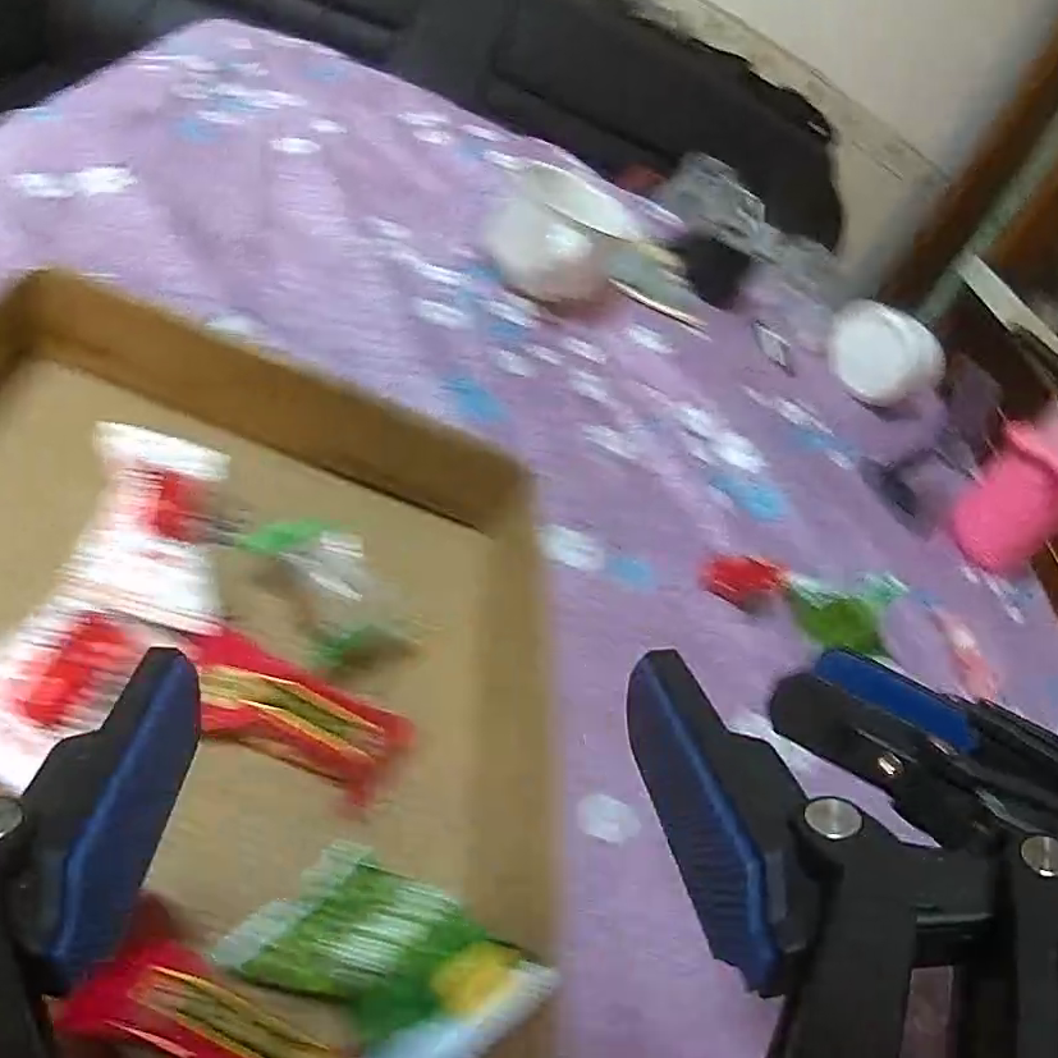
breadth of the white mug located at (553,237):
3.1 in
range to the pink bottle:
18.6 in
